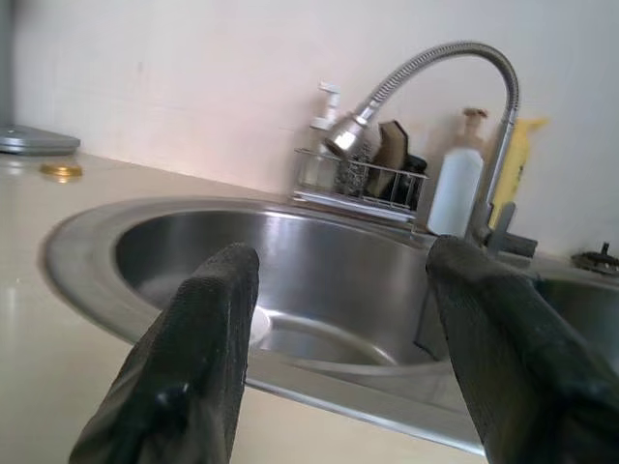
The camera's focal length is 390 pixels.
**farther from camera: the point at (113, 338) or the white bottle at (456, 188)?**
The white bottle at (456, 188).

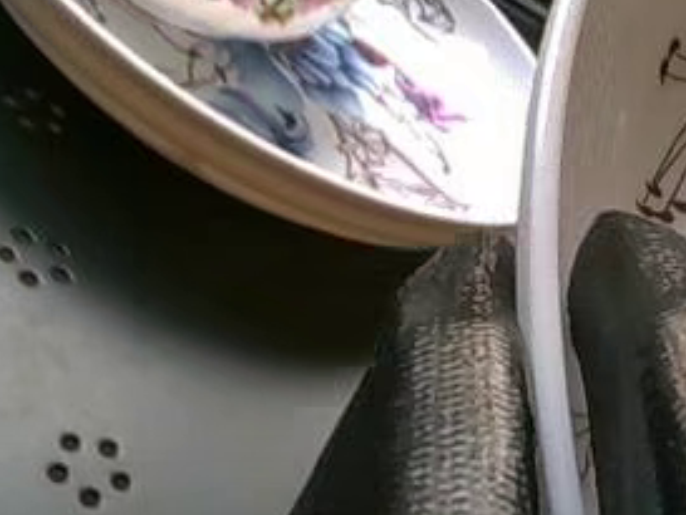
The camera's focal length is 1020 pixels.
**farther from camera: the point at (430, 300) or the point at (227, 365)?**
The point at (227, 365).

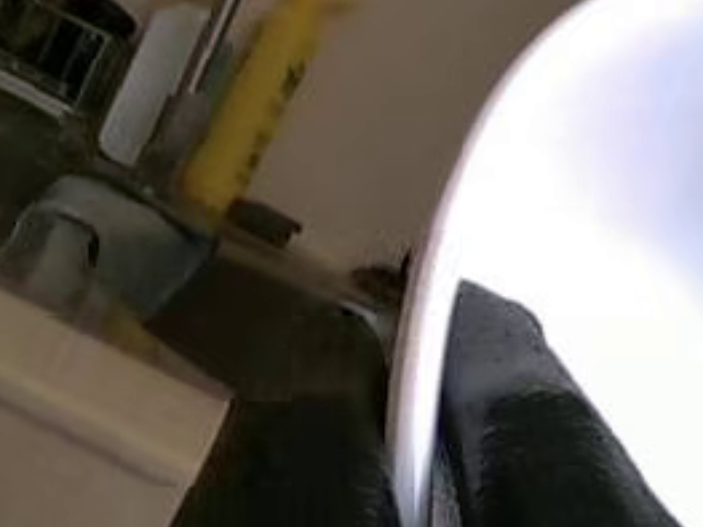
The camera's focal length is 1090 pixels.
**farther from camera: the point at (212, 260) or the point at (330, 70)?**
The point at (330, 70).

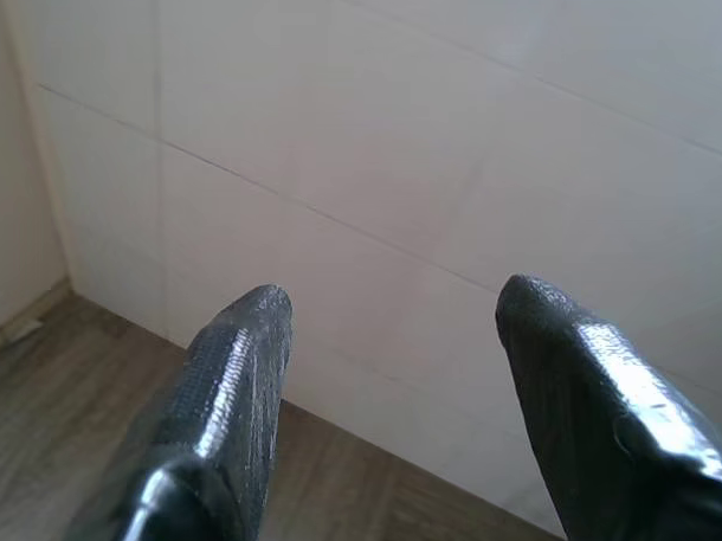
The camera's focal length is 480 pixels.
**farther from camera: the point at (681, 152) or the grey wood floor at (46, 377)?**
The grey wood floor at (46, 377).

